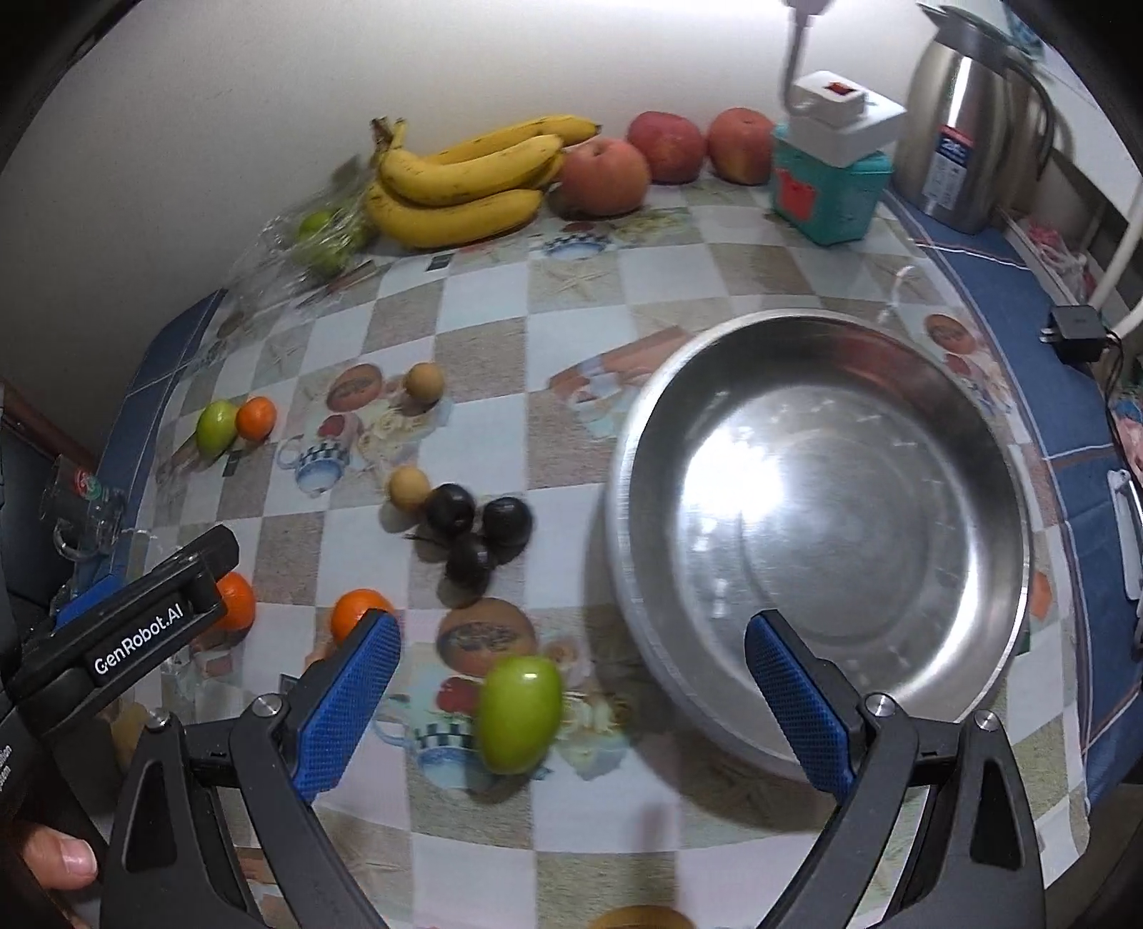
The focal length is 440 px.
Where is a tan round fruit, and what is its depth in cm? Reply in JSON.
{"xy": [411, 488], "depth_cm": 21.9}
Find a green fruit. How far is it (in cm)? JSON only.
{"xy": [521, 694], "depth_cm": 15.9}
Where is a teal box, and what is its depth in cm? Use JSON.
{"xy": [827, 201], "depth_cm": 22.7}
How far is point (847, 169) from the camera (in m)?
0.19
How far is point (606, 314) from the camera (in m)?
0.26
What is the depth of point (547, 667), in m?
0.17
